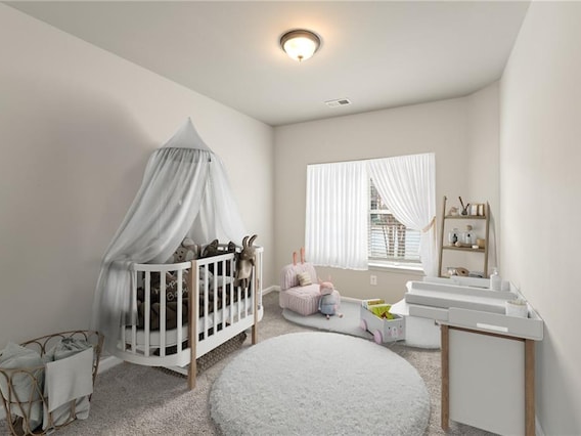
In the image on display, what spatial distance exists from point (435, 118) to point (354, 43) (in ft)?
5.84

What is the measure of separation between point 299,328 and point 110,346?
1.78m

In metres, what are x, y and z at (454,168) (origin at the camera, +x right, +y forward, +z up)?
(2.00, 3.45, 0.60)

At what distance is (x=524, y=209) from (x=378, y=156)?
2.10m

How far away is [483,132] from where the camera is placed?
10.2ft

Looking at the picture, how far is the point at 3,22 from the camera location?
2.01 m

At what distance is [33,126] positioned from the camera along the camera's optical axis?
84.3 inches

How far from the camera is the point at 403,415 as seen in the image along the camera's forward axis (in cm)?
178

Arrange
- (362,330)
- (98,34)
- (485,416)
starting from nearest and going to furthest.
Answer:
(485,416) < (98,34) < (362,330)

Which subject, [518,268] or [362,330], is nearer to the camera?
[518,268]

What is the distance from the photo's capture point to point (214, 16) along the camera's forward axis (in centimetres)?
205

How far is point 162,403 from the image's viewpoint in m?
2.03

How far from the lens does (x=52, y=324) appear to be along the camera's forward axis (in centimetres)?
227

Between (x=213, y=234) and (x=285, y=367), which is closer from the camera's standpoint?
(x=285, y=367)

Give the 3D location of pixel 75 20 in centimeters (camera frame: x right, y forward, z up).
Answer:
(-152, 216, 140)

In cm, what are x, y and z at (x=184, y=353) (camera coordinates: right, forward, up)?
(-74, 212, -96)

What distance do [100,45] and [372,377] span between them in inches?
134

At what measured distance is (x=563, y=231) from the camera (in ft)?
4.32

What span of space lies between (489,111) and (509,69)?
2.15 ft

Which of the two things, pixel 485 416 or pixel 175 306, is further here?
pixel 175 306

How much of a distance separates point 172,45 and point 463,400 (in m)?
3.24

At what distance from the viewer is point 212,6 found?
1943 mm

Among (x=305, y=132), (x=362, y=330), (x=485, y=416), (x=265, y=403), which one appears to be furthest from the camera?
(x=305, y=132)
